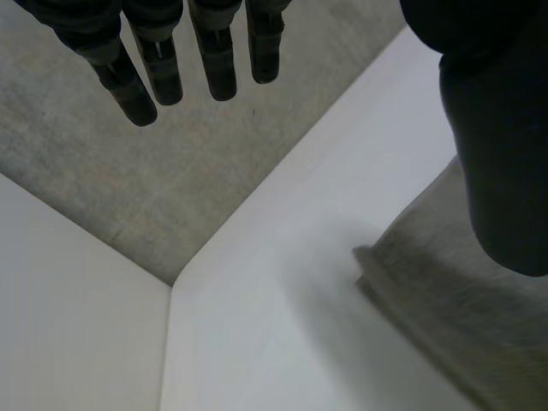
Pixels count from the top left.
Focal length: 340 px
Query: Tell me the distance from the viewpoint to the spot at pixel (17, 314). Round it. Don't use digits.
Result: thirty-five centimetres
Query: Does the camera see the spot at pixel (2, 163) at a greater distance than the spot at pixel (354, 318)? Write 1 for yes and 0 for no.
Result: 1
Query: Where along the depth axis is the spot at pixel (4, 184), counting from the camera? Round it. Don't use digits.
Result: fifty-two centimetres
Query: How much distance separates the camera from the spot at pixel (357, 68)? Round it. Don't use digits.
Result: sixty-three centimetres
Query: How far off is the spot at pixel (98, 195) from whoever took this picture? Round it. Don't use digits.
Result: fifty-nine centimetres
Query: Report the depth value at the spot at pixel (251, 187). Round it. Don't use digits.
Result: sixty-five centimetres
